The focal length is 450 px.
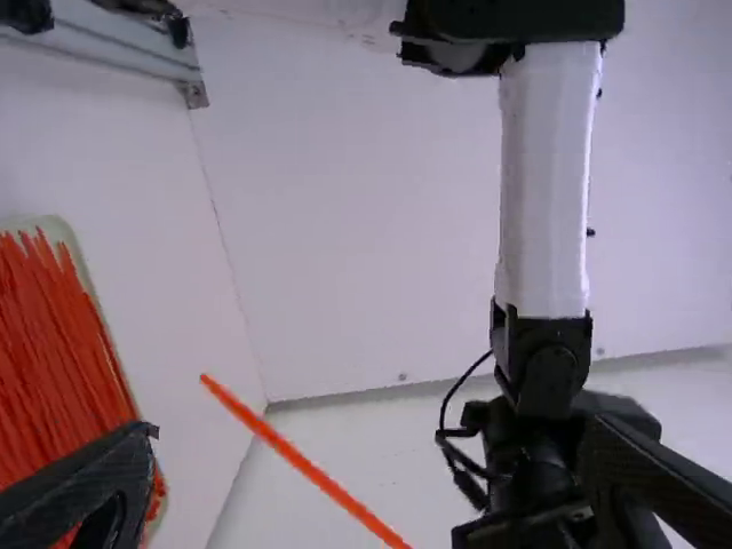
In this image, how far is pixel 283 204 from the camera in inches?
33.20

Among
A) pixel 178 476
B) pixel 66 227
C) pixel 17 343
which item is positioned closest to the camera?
pixel 17 343

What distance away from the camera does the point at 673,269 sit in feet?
2.816

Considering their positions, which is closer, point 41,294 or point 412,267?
point 41,294

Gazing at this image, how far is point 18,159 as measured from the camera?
411 mm

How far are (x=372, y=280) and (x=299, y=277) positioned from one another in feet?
0.474

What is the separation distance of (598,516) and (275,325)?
2.842ft

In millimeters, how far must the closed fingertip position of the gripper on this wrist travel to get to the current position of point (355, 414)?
870

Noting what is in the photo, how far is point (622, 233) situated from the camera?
33.10 inches

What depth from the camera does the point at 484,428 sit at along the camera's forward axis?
0.358 meters

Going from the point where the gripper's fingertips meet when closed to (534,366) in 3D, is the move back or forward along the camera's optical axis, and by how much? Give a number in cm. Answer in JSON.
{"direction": "forward", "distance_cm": 21.2}

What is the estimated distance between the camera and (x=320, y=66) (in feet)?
2.521

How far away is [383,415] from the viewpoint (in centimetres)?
91.1

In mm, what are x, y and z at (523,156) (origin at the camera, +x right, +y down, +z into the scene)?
(102, -81, 293)

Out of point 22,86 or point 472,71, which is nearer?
point 472,71

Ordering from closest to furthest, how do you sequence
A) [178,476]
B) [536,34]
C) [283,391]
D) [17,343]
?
1. [536,34]
2. [17,343]
3. [178,476]
4. [283,391]

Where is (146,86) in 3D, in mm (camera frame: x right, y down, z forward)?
(-325, -285, 654)

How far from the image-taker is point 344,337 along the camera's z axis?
36.47 inches

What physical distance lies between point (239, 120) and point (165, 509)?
62.1cm

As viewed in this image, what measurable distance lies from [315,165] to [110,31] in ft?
1.216

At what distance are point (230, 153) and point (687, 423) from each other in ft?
3.057

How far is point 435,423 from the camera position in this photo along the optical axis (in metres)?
0.865

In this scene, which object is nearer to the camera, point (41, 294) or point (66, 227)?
point (41, 294)

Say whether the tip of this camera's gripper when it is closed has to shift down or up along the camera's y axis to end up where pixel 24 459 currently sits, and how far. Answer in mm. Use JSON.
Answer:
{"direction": "down", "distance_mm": 111}

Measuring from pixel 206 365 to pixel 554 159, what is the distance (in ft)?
2.038

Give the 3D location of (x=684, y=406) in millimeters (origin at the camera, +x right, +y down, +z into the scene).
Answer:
(570, 228, 799)

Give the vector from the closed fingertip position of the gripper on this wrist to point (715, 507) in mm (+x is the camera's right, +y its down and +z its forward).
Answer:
(46, -4, -35)
